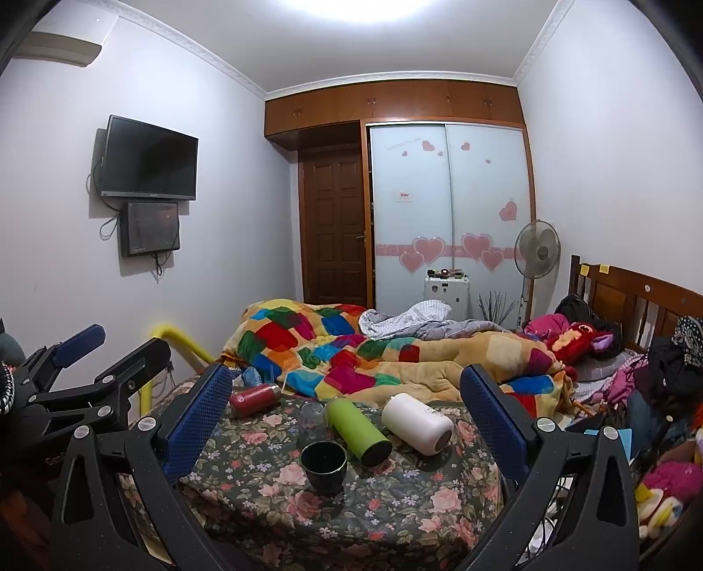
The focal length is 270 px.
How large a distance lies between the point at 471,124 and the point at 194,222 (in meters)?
2.388

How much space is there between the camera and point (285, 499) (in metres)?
0.347

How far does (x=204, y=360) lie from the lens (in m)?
1.600

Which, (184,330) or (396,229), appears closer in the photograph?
(184,330)

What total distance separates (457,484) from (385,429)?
0.203 metres

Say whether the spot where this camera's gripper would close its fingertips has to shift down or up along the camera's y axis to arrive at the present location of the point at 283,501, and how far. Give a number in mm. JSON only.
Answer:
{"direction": "down", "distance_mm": 314}

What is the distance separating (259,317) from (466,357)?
2.810 feet

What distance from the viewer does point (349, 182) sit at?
2.878 m

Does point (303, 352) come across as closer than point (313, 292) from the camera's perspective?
Yes

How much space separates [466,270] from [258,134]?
7.635 ft

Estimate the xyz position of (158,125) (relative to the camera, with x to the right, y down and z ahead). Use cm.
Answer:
(-110.9, -99.1, 112.5)

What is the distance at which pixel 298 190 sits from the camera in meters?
3.040

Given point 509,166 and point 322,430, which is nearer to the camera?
point 322,430

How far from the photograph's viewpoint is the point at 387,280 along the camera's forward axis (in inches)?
94.74

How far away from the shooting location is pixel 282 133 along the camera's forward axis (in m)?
2.360

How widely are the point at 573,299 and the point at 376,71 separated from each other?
7.951 ft

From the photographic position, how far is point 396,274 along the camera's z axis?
2.376 metres

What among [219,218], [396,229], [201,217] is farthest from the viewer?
[396,229]

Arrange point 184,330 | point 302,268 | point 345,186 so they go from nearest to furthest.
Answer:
point 184,330, point 345,186, point 302,268

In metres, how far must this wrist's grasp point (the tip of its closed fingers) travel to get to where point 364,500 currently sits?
0.374

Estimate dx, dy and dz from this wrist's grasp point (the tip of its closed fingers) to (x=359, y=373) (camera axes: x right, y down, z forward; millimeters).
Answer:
(57, 252, 788)

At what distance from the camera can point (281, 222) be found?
290.5 centimetres

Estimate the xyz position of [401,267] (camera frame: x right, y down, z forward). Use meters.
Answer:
(0.516, -0.204, 2.350)

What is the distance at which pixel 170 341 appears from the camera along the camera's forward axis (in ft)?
4.585

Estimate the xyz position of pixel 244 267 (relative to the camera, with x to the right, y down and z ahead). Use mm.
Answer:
(-853, -200, 2233)

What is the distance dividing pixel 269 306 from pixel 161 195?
35.56 inches

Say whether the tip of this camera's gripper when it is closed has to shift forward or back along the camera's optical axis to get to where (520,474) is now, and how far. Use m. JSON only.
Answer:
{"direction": "back", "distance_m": 0.064}
